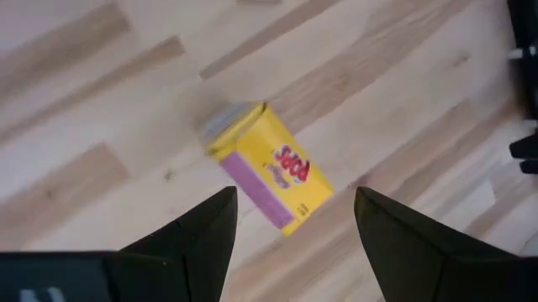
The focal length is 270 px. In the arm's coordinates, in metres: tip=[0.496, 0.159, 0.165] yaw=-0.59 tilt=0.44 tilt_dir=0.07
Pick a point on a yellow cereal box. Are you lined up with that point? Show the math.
Yellow cereal box: at (255, 149)
Spot straight below the gripper: (264, 180)
Error right in the image ≈ -0.005 m
Error up in the image ≈ 0.017 m
Image right, in the arm's axes = (cos(yaw), sin(yaw)) = (cos(-0.59), sin(-0.59)) = (0.831, -0.556)
Image up, in the arm's axes = (-sin(yaw), cos(yaw)) = (0.556, 0.831)
Move = error right · image right + error up · image up = -0.005 · (0.831, -0.556) + 0.017 · (0.556, 0.831) = (0.005, 0.017) m
Goal = tip + move = (0.496, 0.159) + (0.005, 0.017) = (0.501, 0.176) m
Distance to move = √(0.005² + 0.017²) = 0.018 m
Lined up (within 0.02 m)? 0.018 < 0.02, so yes
